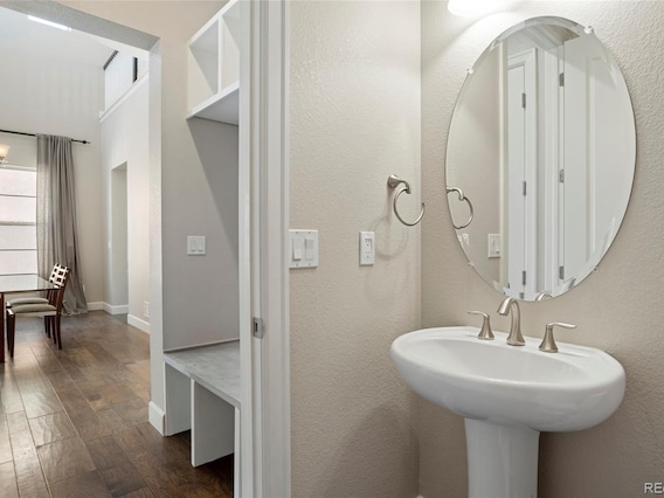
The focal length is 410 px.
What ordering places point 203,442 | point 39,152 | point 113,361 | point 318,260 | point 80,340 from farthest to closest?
point 39,152 > point 80,340 > point 113,361 > point 203,442 > point 318,260

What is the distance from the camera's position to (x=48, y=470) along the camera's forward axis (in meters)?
2.11

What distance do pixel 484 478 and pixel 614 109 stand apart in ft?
3.77

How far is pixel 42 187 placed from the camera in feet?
19.5

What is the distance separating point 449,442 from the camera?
156 centimetres

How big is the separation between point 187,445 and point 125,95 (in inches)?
192

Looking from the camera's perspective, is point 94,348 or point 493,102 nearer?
point 493,102

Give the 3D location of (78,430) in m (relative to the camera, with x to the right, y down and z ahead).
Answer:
(-1.51, 1.09, 2.52)

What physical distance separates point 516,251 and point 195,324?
196 cm

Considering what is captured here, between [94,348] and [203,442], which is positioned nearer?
[203,442]

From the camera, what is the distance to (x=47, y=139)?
19.5ft

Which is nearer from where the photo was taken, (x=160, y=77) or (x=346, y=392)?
(x=346, y=392)

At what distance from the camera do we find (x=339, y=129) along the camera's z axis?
139 cm

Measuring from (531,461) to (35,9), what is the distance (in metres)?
2.78

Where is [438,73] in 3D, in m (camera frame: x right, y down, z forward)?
(0.42, -0.68, 1.59)

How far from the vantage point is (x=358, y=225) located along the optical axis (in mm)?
1443

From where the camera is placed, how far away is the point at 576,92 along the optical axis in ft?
4.10

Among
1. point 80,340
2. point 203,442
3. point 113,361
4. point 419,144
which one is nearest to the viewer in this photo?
point 419,144

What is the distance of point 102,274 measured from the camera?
6510mm

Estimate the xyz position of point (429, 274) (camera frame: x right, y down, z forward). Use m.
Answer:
(0.39, 0.10, 1.64)

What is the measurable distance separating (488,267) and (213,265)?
178 cm

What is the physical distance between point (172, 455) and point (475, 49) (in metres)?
2.43

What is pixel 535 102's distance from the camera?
1.35 m
